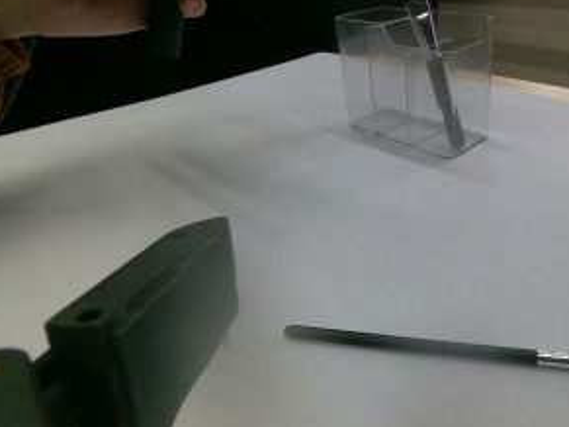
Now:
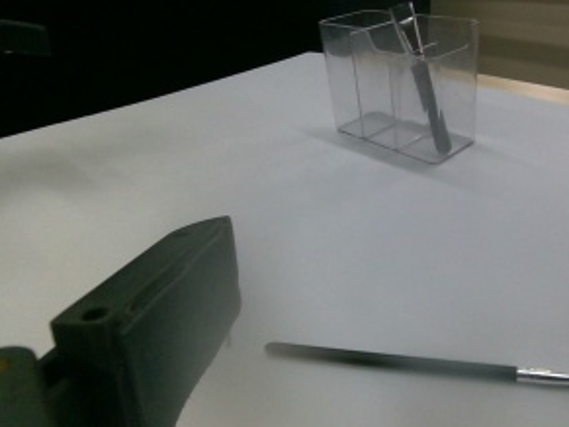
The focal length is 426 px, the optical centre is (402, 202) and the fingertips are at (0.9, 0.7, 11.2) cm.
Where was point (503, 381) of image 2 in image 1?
[524, 365]
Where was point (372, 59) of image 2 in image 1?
[387, 54]
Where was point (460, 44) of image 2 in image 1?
[475, 39]
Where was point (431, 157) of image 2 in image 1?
[444, 152]
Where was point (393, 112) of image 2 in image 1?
[407, 109]
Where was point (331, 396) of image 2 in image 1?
[347, 377]
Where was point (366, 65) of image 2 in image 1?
[381, 61]
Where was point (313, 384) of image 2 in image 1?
[329, 366]
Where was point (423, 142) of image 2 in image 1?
[437, 136]
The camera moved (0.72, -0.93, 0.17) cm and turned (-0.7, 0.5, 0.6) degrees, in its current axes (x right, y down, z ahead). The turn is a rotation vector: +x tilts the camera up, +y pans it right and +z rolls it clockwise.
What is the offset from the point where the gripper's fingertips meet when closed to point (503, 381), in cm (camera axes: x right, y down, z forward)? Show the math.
Match in image 1: (524, 365)
Lens distortion: small
With the camera's turn undone = (524, 365) rotated by (0.7, -0.5, -0.6) degrees = (521, 357)
Shift in y = 357 − 381 = -24 px
Pixels from centre = 357 − 202 = 155 px
Depth = (focal length × move down − pixels from centre × move ahead) ÷ shift = (426 × (-0.93) − 155 × 0.17) ÷ (-24) = (-396.18 − 26.35) ÷ (-24) = -422.53 ÷ (-24) = 17.6 cm
Right of the camera = (x − centre x) × depth ÷ focal length = (503 − 402) × 17.6 ÷ 426 = 4.2 cm
Down from the camera = (y − centre y) × depth ÷ focal length = (381 − 202) × 17.6 ÷ 426 = 7.4 cm
Offset = (right, down, depth) − fingertips = (4.2, 7.4, 17.6) − (0.9, 0.7, 11.2) = (3.3, 6.7, 6.4) cm
Would closing now pinch that exact spot? no
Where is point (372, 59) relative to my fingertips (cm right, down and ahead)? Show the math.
Match in image 1: (387, 54)
Lens distortion: small
With the camera's turn undone = (387, 54) rotated by (0.7, -0.5, -0.6) degrees = (382, 48)
Shift in y = 48 − 59 = -11 px
Pixels from centre = 48 − 202 = -154 px
Depth = (focal length × move down − pixels from centre × move ahead) ÷ shift = (426 × (-0.93) − (-154) × 0.17) ÷ (-11) = (-396.18 − (-26.18)) ÷ (-11) = -370 ÷ (-11) = 33.6 cm
Right of the camera = (x − centre x) × depth ÷ focal length = (372 − 402) × 33.6 ÷ 426 = -2.4 cm
Down from the camera = (y − centre y) × depth ÷ focal length = (59 − 202) × 33.6 ÷ 426 = -11.3 cm
Offset = (right, down, depth) − fingertips = (-2.4, -11.3, 33.6) − (0.9, 0.7, 11.2) = (-3.3, -12.0, 22.4) cm
Would closing now pinch that exact spot? no
